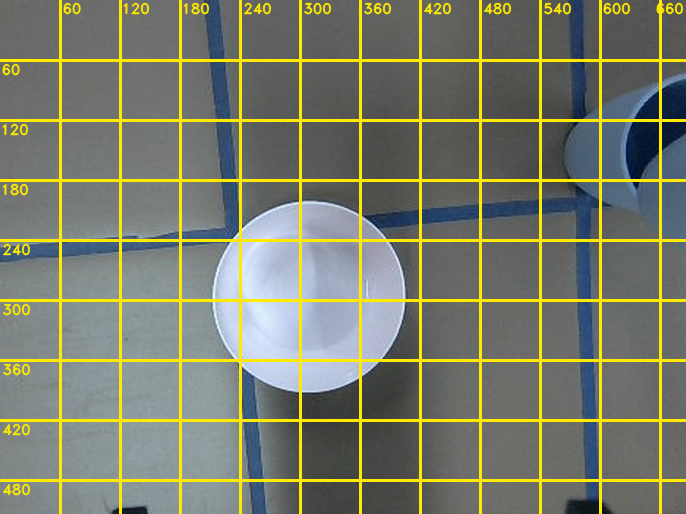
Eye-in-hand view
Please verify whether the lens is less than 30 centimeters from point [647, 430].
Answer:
Nope
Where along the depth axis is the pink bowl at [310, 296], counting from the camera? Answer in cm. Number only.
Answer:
46.2
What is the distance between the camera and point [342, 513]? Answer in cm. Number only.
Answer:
48.0
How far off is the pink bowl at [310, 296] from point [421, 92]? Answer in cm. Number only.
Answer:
15.6
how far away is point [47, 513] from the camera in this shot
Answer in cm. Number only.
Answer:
45.6
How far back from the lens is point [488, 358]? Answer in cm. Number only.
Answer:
48.3
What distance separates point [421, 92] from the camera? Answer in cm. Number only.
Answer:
46.3
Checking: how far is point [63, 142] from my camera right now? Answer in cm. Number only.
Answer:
43.9
